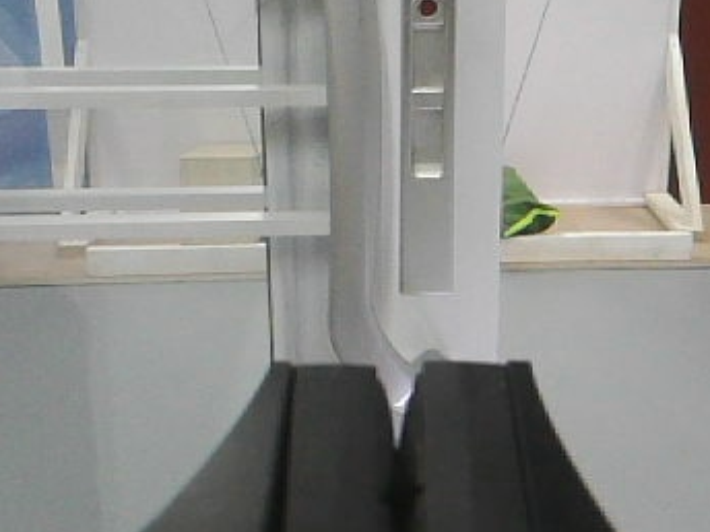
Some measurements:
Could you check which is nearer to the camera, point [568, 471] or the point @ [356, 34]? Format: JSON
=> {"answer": "point [568, 471]"}
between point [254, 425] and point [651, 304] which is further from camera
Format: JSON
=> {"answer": "point [651, 304]"}
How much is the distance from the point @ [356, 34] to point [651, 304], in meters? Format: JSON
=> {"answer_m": 2.206}
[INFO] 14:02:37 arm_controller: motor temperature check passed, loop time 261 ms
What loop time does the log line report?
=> 261 ms
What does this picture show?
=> A dark gripper points toward a white and grey upright structure with pale horizontal bars on its left, in front of a wooden surface and light panels.
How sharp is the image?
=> It is a bit soft and grainy, with the dark gripper in the foreground blurred.
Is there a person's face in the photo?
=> No, there isn't.
